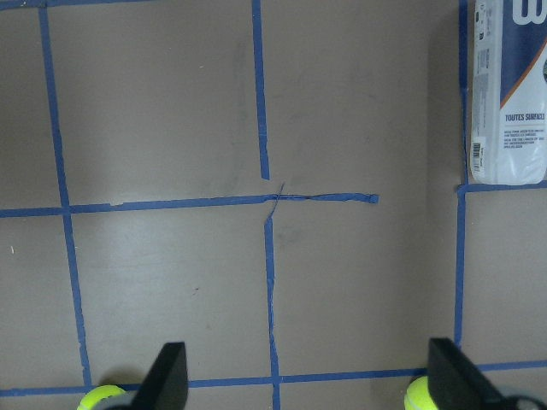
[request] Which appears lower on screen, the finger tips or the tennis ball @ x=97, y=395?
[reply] the tennis ball @ x=97, y=395
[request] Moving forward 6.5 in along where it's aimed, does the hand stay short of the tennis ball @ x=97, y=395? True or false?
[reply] true
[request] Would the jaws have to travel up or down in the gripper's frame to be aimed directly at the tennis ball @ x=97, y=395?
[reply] down
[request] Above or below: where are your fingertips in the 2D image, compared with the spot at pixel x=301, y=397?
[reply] above
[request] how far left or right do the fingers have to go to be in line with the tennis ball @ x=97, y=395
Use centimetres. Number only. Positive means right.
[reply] -22.9
